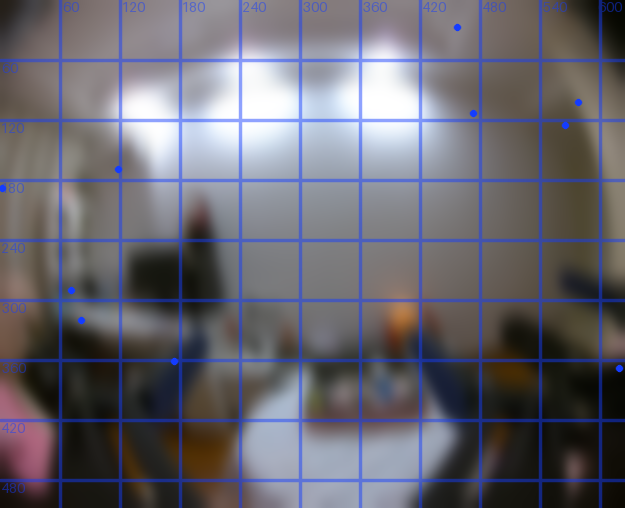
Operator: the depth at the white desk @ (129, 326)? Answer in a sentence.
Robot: The camera is 1.13 m from the white desk @ (129, 326).
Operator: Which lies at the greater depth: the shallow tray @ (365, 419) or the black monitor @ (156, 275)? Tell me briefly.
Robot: The black monitor, I'd say.
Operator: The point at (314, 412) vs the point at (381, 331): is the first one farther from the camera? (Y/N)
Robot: N.
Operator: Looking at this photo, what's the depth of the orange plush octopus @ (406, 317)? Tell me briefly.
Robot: Approximately 1.40 m.
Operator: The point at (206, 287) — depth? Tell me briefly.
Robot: About 1.35 m from the camera.
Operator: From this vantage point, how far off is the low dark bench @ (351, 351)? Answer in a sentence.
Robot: I'd say 1.50 m.
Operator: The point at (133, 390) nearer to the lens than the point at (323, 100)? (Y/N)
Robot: Y.
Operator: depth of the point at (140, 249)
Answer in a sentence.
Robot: The camera is 1.64 m from the point at (140, 249).
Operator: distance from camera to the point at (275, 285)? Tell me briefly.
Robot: Close to 1.61 m.
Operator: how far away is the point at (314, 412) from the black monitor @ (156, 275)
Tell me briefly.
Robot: About 1.50 m apart.
